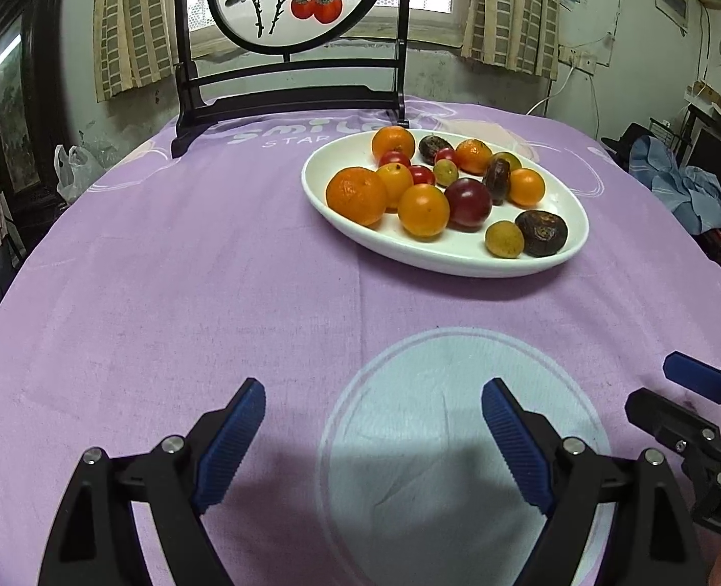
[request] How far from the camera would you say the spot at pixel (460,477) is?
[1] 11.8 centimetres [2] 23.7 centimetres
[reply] 1
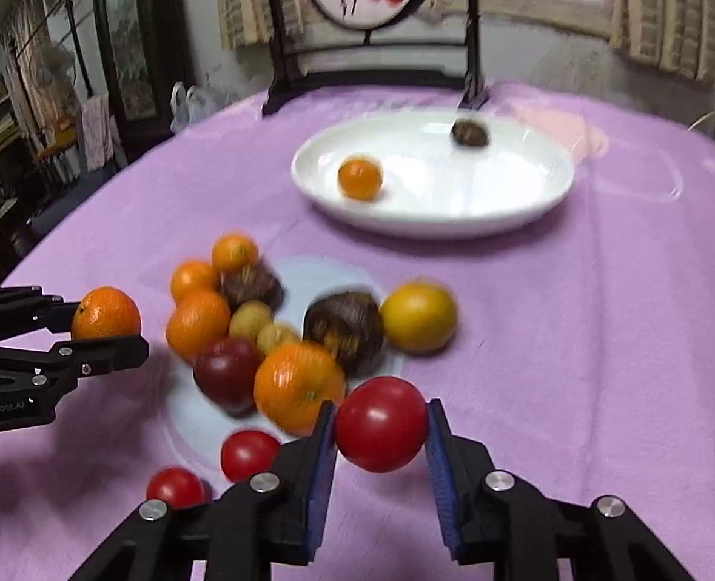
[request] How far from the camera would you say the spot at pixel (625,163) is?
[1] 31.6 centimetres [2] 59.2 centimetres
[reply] 1
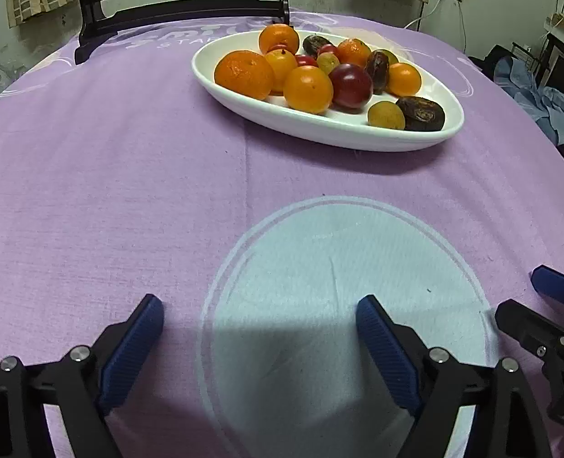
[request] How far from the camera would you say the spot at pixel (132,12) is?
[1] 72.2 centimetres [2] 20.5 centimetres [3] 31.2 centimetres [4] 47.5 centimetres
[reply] 3
